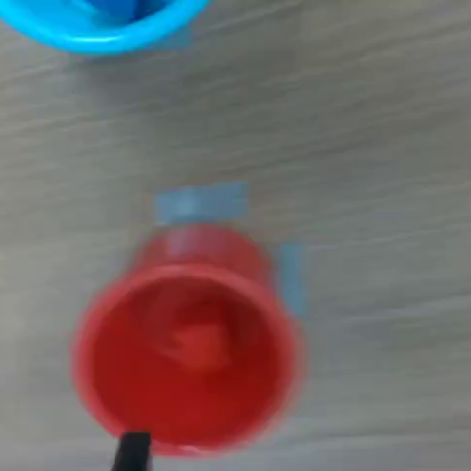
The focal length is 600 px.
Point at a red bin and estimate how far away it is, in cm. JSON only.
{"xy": [186, 353], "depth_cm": 30.0}
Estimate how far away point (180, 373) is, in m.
0.312
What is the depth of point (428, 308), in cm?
31.1
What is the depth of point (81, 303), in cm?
32.1
